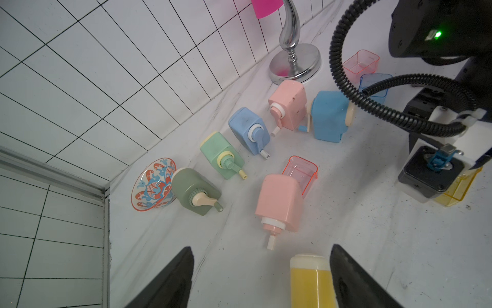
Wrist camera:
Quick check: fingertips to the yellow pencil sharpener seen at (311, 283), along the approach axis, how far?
around 3.8 centimeters
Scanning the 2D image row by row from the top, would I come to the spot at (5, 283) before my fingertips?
no
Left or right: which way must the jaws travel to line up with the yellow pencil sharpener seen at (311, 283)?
right
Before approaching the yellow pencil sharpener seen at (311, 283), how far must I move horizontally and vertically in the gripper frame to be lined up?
right by 5.7 centimeters / down by 9.8 centimeters
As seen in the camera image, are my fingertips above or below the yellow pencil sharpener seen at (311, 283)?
above
